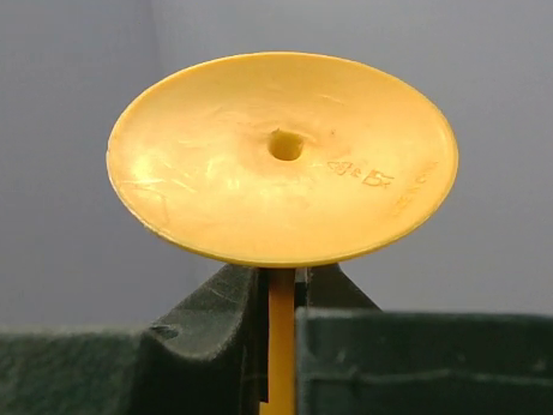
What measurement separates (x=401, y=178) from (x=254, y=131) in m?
0.035

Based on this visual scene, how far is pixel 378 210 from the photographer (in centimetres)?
10.2

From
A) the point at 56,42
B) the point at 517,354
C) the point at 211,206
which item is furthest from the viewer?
the point at 56,42

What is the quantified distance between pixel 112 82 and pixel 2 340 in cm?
70.9

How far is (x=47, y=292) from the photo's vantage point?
656mm

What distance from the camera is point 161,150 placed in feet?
0.373

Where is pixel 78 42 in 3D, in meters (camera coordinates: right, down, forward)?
(-0.245, -0.206, 0.652)

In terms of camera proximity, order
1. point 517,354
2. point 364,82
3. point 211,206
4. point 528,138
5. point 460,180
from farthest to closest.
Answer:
point 460,180 > point 528,138 > point 364,82 > point 211,206 > point 517,354

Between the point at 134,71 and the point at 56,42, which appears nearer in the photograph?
the point at 56,42

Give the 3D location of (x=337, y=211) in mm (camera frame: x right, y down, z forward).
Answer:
(12, 1, 103)

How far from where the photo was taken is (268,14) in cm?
62.4

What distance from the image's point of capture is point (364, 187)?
0.352 feet

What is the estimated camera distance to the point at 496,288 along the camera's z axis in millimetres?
550

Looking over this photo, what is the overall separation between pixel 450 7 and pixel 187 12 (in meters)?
0.363

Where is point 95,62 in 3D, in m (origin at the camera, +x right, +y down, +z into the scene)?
(-0.231, -0.186, 0.673)

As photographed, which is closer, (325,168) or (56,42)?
(325,168)

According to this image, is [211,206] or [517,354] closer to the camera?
[517,354]

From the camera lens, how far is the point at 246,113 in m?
0.121

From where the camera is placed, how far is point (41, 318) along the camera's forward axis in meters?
0.654

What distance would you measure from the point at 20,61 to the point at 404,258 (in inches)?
19.62

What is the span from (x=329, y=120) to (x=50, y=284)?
2.036ft

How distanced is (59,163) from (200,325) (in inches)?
24.75

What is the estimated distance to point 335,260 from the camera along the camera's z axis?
0.096 m
